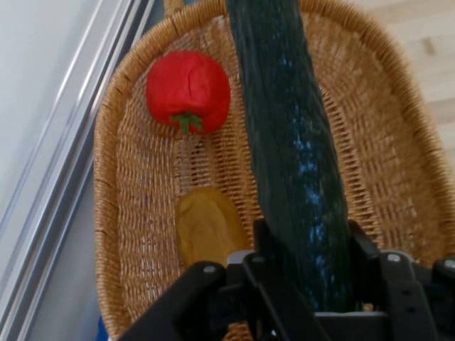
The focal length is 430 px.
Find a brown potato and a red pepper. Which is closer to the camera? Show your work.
Brown potato: pixel (206, 227), depth ≈ 31.9 cm
Red pepper: pixel (187, 91), depth ≈ 36.2 cm
Comparison: 31.9 < 36.2
Answer: brown potato
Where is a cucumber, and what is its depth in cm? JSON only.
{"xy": [291, 149], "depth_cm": 15.5}
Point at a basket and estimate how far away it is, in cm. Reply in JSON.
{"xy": [114, 184], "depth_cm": 35.9}
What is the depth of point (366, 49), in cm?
35.2
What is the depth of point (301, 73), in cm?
16.4
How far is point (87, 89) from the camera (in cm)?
50.5
